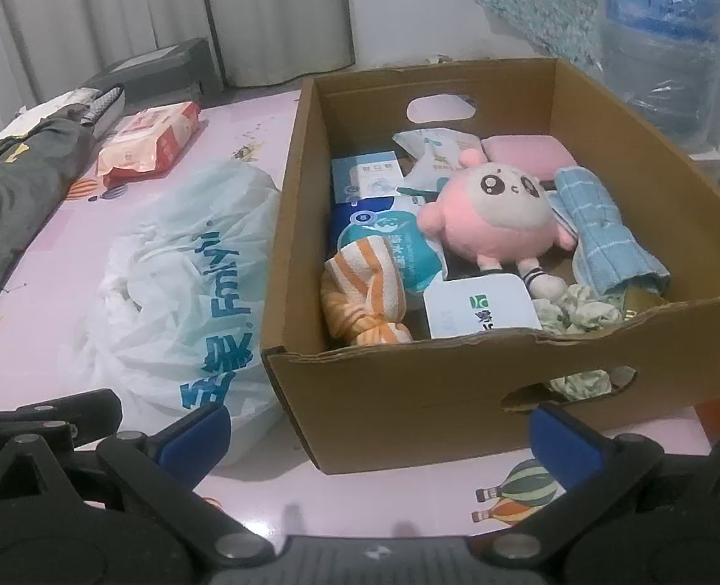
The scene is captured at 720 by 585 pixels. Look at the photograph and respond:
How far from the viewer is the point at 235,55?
7.545 ft

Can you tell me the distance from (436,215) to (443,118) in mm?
218

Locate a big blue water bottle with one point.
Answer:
(664, 33)

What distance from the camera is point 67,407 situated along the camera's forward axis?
0.506 ft

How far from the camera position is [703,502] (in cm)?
5.4

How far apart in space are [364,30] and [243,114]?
1.688 meters

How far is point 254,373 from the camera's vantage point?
0.842 feet

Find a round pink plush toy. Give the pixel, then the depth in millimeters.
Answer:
(488, 216), 331 millimeters

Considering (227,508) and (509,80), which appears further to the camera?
(509,80)

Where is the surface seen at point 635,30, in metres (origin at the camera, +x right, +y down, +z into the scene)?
(0.480, -0.466, 0.625)

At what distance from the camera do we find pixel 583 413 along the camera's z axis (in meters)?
0.242

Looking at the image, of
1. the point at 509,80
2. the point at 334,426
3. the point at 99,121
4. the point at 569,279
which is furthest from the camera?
the point at 99,121

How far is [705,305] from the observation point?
18.2cm

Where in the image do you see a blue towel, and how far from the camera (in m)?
[605,228], 0.334 m

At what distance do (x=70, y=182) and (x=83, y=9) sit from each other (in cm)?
227.1

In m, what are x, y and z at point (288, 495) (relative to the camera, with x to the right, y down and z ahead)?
(-0.046, 0.127, 0.273)

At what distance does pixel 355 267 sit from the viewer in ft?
0.943

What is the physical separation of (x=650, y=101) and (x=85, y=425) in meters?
0.924

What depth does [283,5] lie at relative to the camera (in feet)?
6.964

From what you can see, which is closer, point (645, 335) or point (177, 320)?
point (645, 335)
